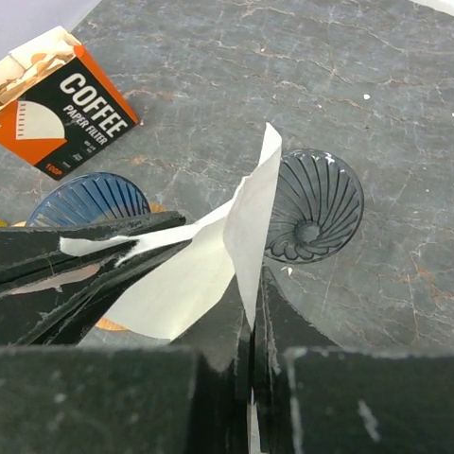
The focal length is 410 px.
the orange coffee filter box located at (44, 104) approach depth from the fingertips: 30.3cm
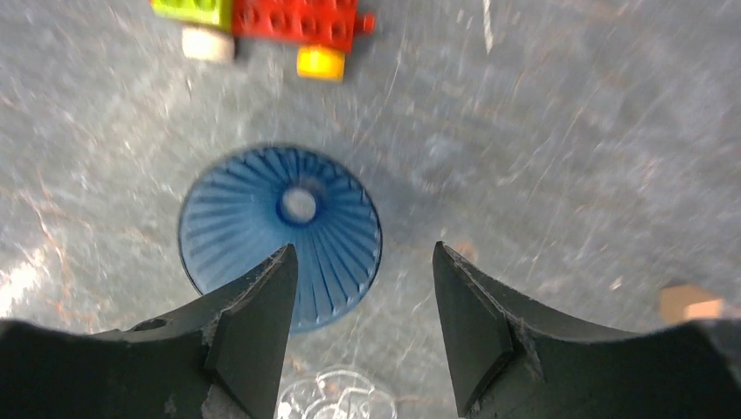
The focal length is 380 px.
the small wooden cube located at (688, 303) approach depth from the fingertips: 3.8cm
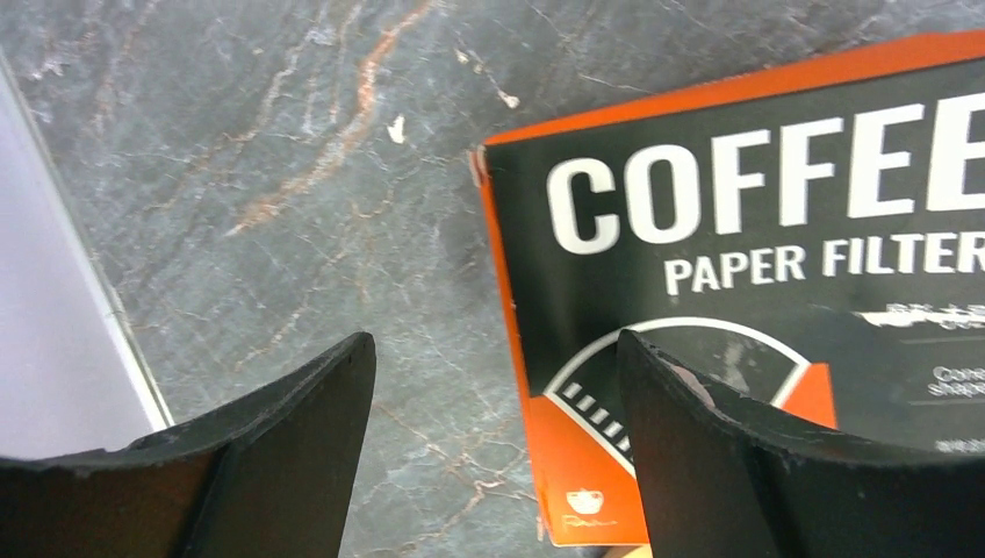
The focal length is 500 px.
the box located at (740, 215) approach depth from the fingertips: 1.4cm
